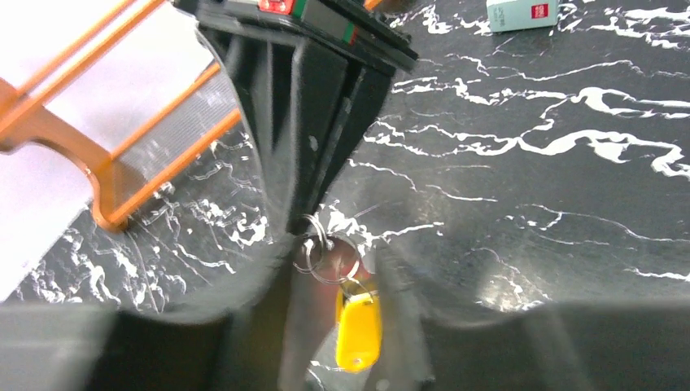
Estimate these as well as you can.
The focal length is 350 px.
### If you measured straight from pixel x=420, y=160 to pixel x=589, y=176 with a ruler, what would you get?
11.6 cm

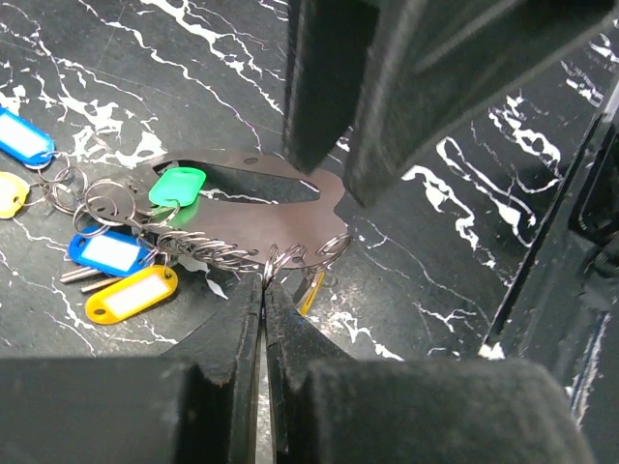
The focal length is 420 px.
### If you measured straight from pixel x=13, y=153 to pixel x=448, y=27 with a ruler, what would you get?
22.6 cm

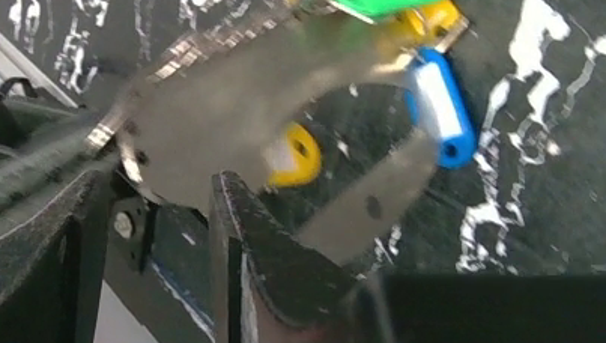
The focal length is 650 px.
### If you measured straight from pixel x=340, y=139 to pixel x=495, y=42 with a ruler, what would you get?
9.0 cm

